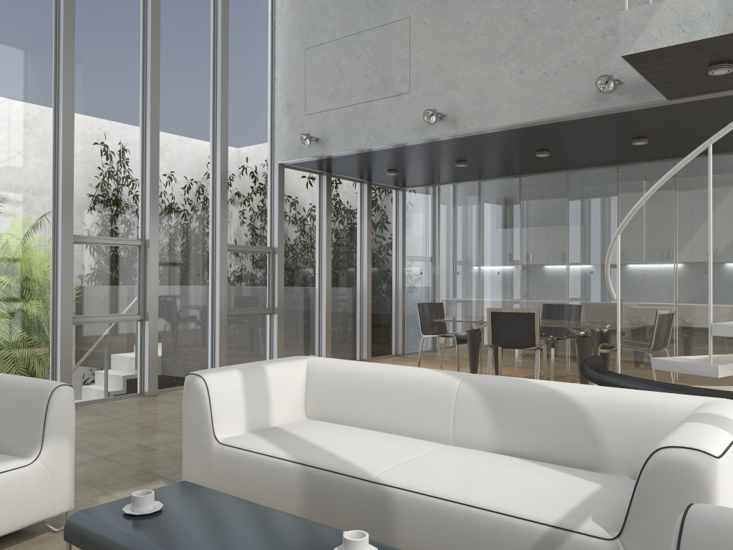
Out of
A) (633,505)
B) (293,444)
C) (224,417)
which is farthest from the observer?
(224,417)

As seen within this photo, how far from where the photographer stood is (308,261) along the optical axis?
8.61 metres

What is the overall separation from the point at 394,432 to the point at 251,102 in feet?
18.1

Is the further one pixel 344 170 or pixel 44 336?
pixel 344 170

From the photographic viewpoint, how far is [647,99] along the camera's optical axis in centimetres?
530

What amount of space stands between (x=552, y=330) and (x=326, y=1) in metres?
4.87

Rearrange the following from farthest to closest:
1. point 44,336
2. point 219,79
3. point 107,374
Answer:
point 219,79, point 107,374, point 44,336

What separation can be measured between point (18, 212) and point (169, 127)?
1.87 metres

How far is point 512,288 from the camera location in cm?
897

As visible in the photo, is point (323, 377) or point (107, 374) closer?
point (323, 377)

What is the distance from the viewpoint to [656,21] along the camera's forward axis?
4086 millimetres

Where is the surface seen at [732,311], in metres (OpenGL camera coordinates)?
(4.21, -0.42, -7.29)

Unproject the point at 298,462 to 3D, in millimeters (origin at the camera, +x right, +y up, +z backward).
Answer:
(-311, -864, -2918)

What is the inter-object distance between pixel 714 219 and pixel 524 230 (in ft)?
7.72

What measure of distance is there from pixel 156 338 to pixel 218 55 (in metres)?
3.31

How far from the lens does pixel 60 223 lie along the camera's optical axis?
585 centimetres

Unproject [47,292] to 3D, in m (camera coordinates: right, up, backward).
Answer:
(-2.94, -0.16, -5.86)

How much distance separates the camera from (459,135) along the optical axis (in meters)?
6.45

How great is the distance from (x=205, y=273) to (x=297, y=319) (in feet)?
5.31

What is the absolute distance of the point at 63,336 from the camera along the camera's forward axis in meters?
5.85

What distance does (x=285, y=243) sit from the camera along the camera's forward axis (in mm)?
8276

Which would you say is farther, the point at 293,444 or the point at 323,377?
the point at 323,377

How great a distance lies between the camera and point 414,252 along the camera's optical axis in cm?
1005
